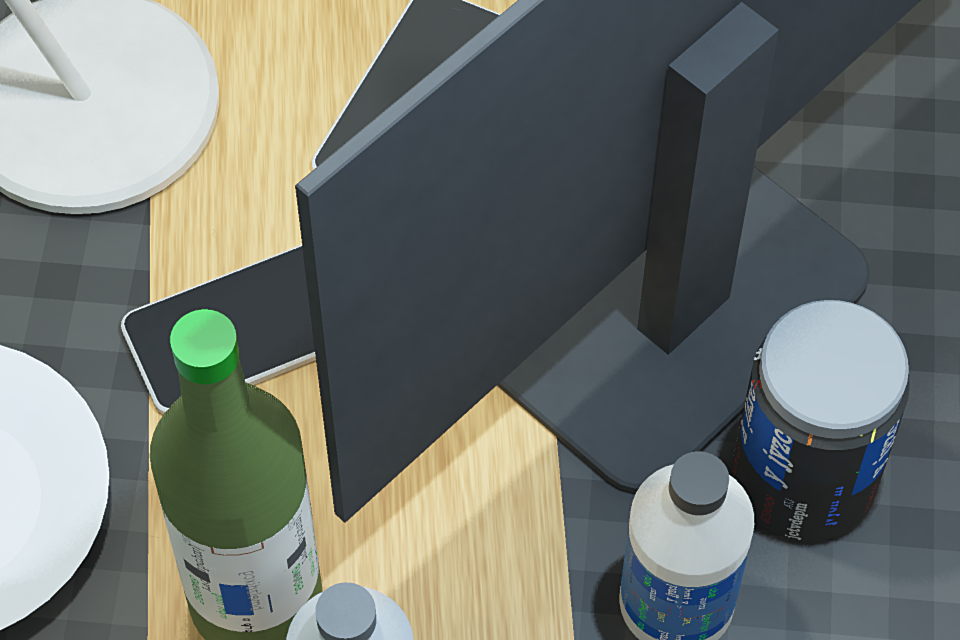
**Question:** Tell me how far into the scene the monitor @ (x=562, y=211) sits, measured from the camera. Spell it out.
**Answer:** One hundred twenty-three centimetres.

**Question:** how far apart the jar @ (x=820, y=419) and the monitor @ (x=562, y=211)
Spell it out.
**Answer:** Eighteen centimetres.

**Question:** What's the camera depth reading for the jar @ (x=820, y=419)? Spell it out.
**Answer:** One hundred twenty-six centimetres.

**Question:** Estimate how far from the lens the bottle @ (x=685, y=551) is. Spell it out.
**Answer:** One hundred twenty-five centimetres.

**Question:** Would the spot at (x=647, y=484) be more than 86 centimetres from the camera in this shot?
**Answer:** Yes.

